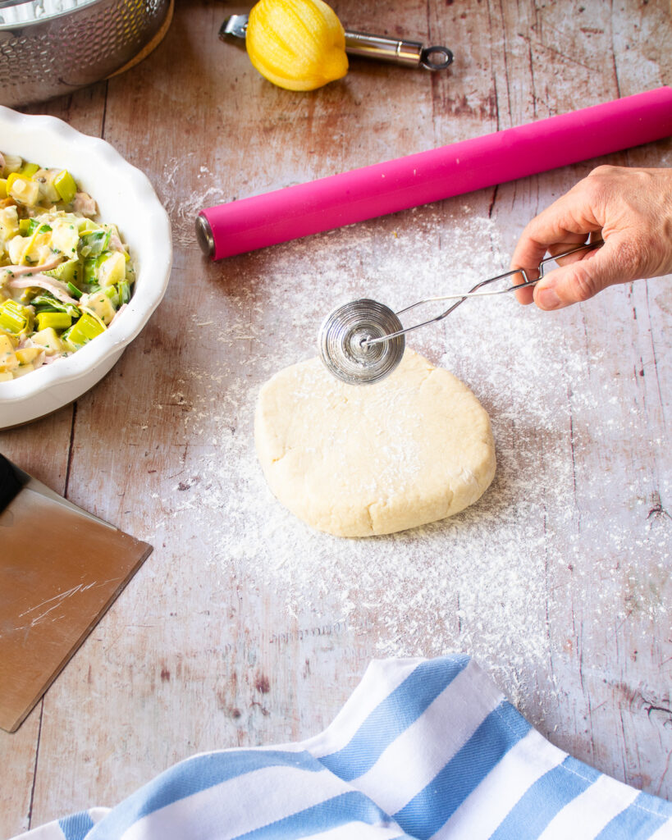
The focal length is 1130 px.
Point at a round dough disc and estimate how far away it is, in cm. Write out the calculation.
Location: (372, 447)
Endpoints: (254, 439), (493, 454)
Apparent size = √((493 - 254)² + (454 - 439)²) = 239 px
Physical size ≈ 14.9 cm
Distance from the camera = focal length · physical size / apparent size = 1130 · 14.9 / 239 = 70.4 cm
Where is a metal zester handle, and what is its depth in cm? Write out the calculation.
Location: (367, 46)
Endpoints: (222, 25), (451, 60)
Apparent size = √((451 - 222)² + (60 - 25)²) = 232 px
Physical size ≈ 17.3 cm
Distance from the camera = focal length · physical size / apparent size = 1130 · 17.3 / 232 = 84.3 cm
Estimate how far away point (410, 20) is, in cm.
87.6
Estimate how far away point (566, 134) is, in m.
0.795
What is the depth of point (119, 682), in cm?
67.3
